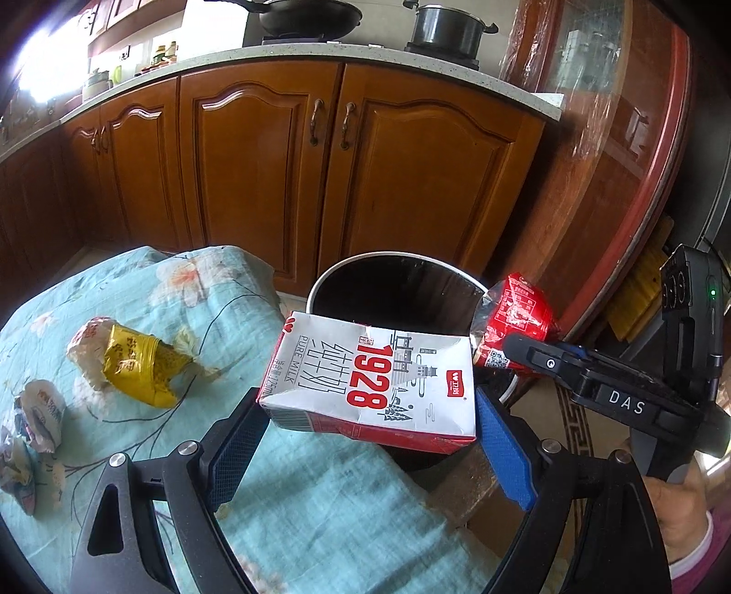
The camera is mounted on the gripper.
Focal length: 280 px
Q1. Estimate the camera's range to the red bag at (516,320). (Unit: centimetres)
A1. approx. 16.6 cm

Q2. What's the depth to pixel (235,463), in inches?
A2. approx. 2.8 in

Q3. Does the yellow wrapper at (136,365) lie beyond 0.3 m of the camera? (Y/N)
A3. N

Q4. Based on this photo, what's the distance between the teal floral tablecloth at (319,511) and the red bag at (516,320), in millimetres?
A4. approx. 173 mm

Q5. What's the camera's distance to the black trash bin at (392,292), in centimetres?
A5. approx. 33.9 cm

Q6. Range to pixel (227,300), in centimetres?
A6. approx. 24.6 cm

